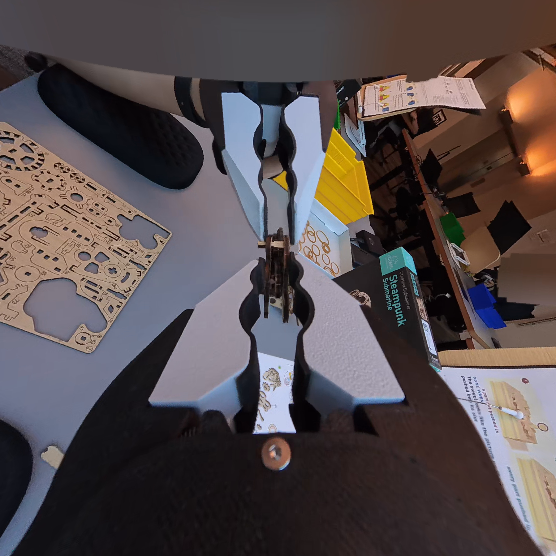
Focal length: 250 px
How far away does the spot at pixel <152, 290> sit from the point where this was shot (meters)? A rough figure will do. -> About 0.28 m.
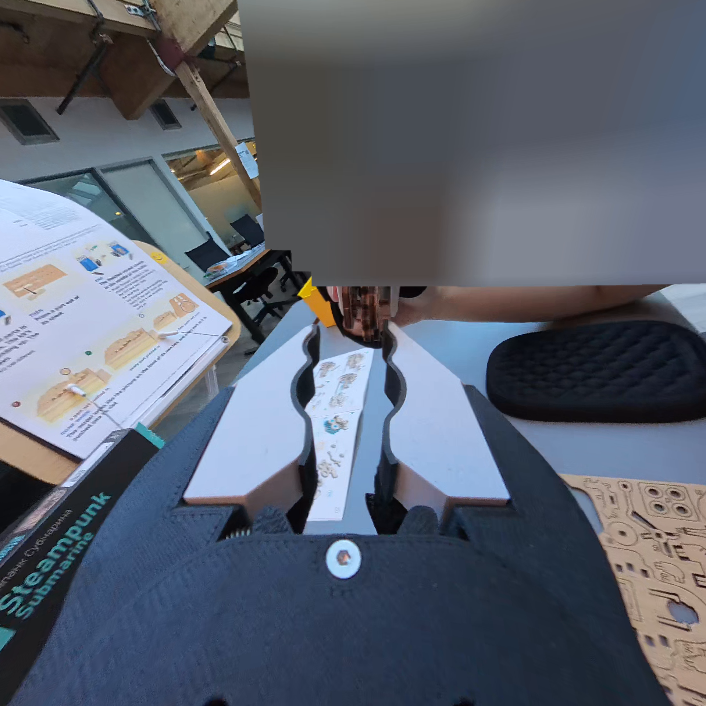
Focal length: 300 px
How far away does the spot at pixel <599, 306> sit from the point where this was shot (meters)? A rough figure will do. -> About 0.35 m.
